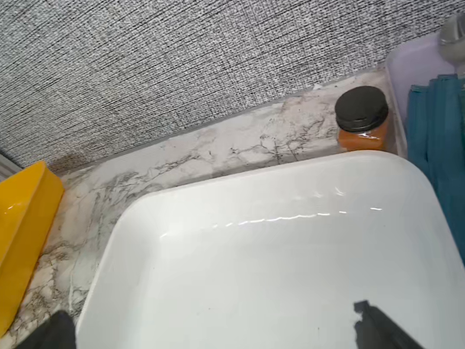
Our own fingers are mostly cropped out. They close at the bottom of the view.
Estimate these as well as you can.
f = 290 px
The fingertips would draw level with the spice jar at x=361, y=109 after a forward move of 19.2cm.
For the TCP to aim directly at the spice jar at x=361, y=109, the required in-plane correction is 13.0cm to the right and 1.2cm up.
